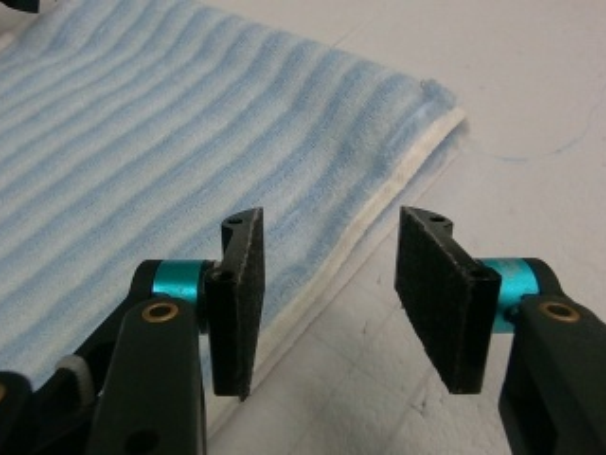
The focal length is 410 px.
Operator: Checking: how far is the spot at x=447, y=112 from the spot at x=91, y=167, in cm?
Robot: 16.5 centimeters
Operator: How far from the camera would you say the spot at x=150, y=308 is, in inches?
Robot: 2.7 inches
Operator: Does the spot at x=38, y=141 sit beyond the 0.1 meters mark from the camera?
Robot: Yep
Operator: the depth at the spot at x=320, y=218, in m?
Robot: 0.165 meters
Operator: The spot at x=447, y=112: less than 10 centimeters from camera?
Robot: Nope
